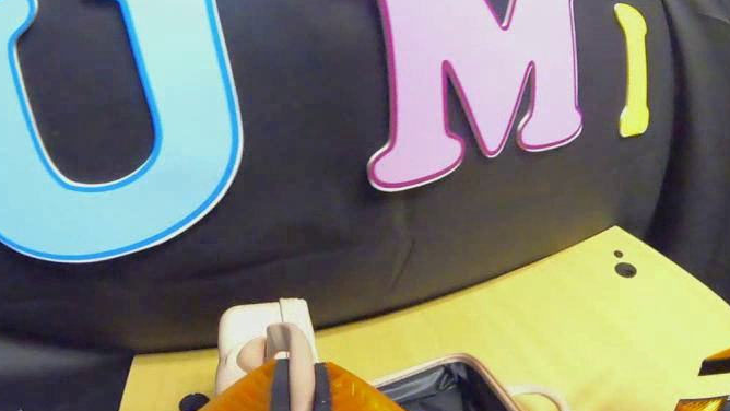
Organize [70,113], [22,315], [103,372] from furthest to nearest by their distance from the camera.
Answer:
[103,372], [22,315], [70,113]

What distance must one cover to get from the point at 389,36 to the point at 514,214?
0.345 m

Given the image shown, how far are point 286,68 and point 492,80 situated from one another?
21.9 cm

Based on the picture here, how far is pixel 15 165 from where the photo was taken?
19.4 cm

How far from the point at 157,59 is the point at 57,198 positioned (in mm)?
173

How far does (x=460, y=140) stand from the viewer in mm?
366

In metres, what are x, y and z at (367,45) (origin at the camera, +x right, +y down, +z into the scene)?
(0.007, -0.158, 0.281)

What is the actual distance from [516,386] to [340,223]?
38.4 cm

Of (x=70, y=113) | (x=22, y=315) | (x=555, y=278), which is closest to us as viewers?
(x=70, y=113)

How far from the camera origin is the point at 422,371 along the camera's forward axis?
41.2 cm

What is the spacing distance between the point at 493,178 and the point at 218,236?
1.086 ft

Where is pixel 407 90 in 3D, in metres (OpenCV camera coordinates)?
(0.042, -0.120, 0.312)

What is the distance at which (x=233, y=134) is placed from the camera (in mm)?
268

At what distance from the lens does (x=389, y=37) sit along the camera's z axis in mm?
280

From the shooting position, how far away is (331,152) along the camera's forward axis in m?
0.319

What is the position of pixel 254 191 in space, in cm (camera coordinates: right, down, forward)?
(-10.0, -1.4, 30.9)

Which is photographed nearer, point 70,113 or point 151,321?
point 70,113

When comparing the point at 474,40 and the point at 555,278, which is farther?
the point at 555,278

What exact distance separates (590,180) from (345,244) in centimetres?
47.4

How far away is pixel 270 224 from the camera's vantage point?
33.8 cm

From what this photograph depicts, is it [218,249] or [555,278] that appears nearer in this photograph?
[218,249]

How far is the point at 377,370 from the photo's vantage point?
499 mm

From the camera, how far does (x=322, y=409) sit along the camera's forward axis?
9.4 centimetres
